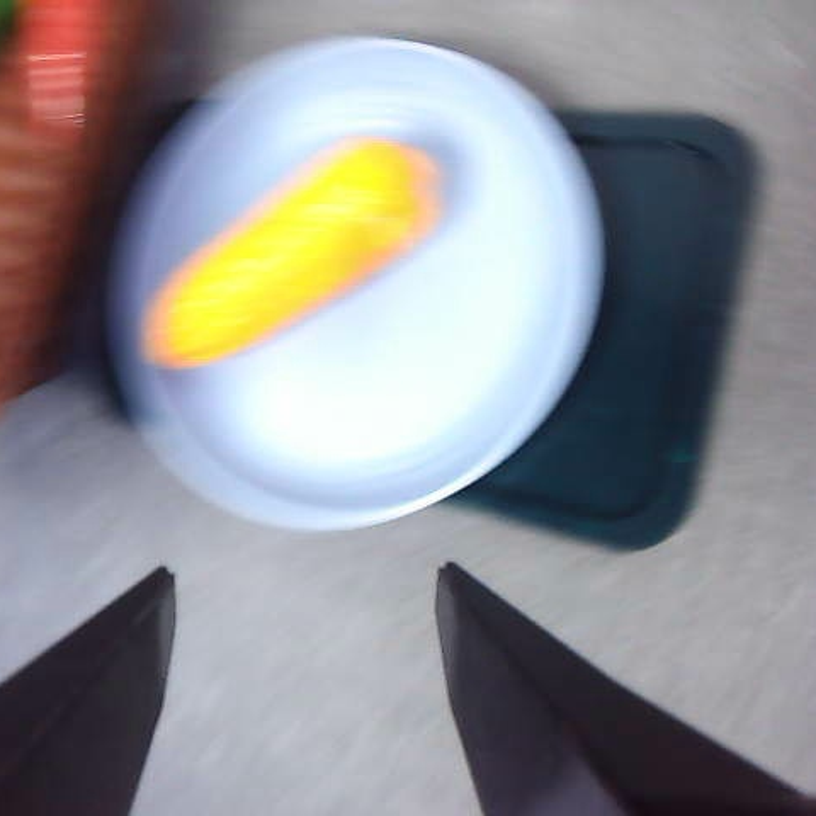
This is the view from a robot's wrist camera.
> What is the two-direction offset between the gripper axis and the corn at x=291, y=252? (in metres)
left: 0.006 / up: 0.019
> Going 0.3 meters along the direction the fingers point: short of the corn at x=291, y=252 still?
No.
